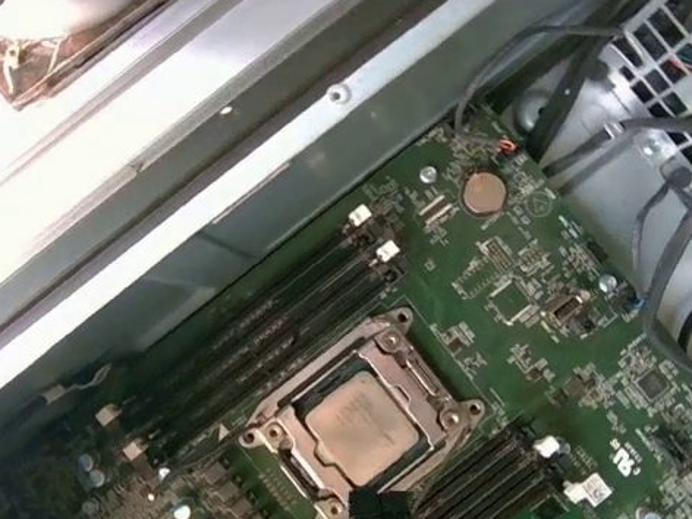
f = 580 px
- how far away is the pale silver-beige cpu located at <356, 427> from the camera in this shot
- 26.6 cm
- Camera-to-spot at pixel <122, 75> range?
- 31.3 cm
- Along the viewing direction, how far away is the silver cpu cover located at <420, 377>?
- 27.0 cm
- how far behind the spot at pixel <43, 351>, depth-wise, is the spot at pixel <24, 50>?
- 17.3 cm
